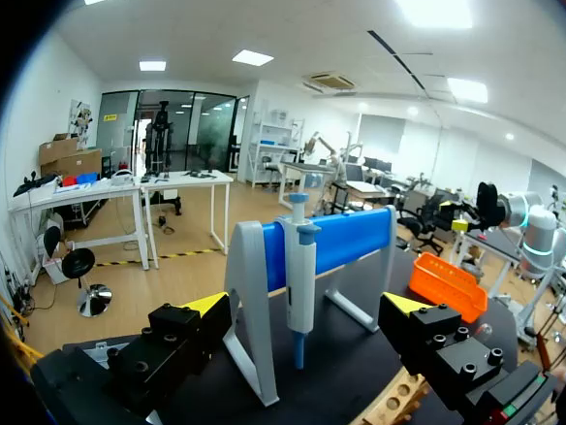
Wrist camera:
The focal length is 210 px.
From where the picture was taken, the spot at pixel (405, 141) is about 15.0 feet away.
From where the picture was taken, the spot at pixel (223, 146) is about 18.2 feet away.
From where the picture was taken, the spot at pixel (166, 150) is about 8.3 feet away.
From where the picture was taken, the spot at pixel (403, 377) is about 0.6 feet away.
